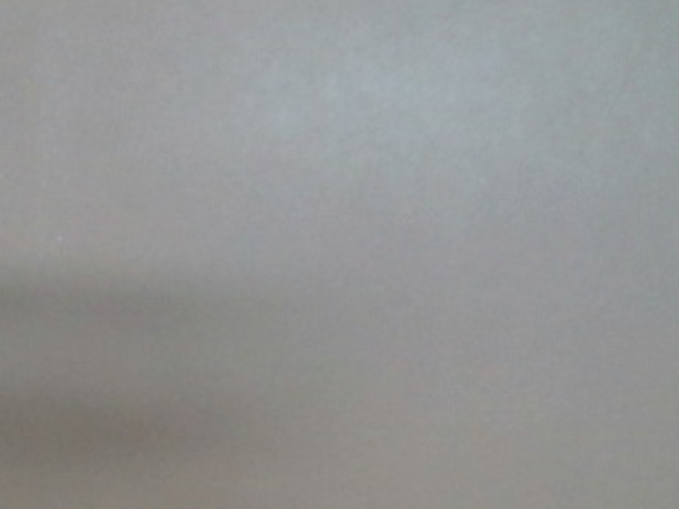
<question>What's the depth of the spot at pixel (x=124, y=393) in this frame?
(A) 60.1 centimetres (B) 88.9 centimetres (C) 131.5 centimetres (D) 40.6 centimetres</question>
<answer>A</answer>
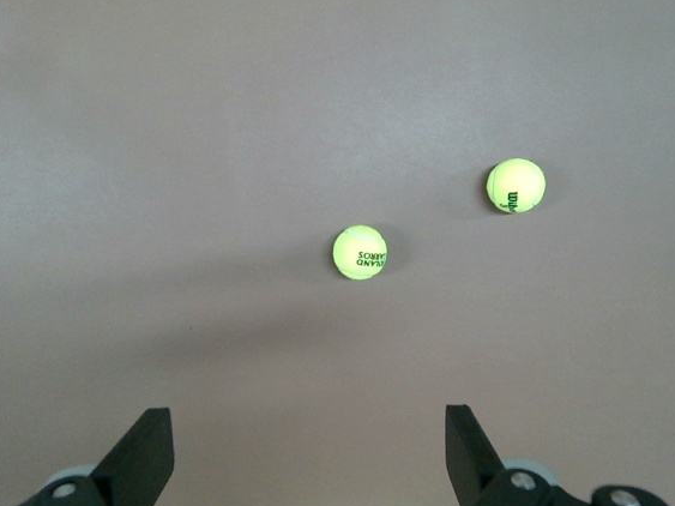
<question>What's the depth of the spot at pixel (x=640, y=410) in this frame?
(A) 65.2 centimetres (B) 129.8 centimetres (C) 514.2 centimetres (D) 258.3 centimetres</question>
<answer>A</answer>
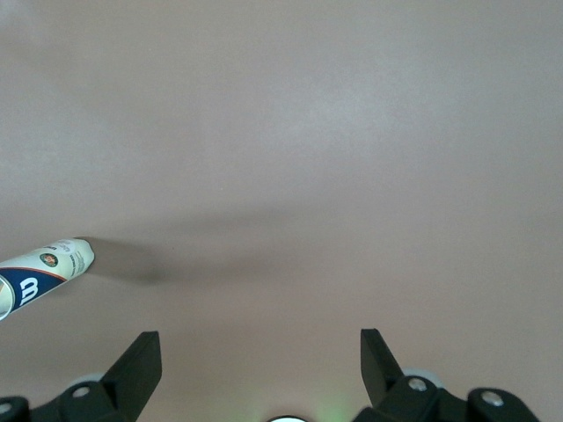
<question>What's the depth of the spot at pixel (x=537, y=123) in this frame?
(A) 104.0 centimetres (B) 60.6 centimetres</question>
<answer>B</answer>
